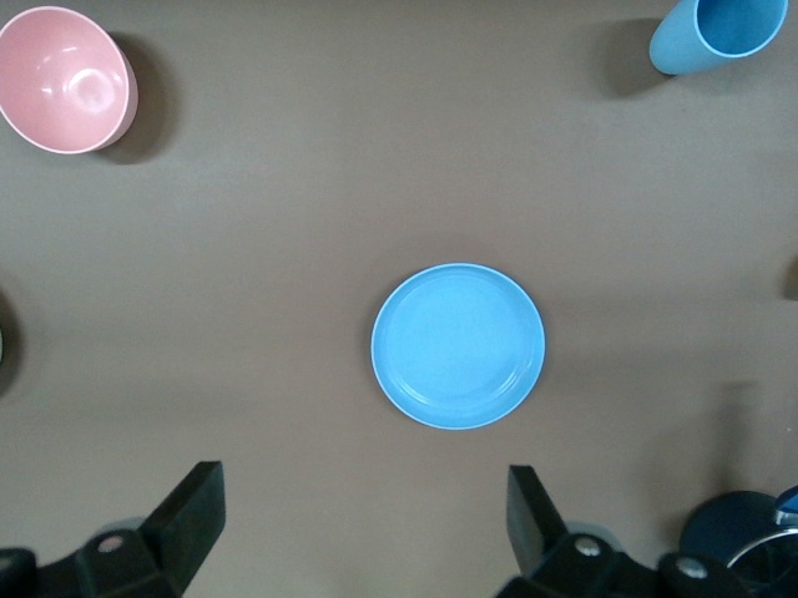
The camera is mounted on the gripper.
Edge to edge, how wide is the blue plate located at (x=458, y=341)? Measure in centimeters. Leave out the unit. 19.8
